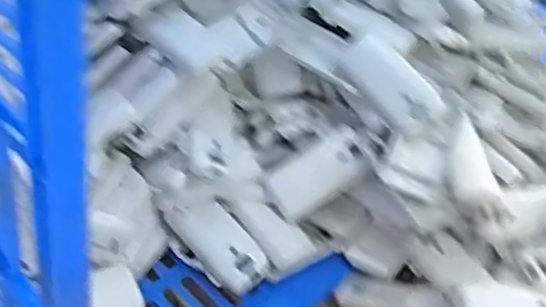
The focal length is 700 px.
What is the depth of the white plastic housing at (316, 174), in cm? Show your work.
Opposite edges: (270, 201), (358, 140)
Actual span: about 9.5 cm
Span in the image = sqrt((358 - 270)^2 + (201 - 140)^2) = 107 px
Depth = focal length * actual span / span in the image = 700 * 9.5 / 107 = 62.1 cm
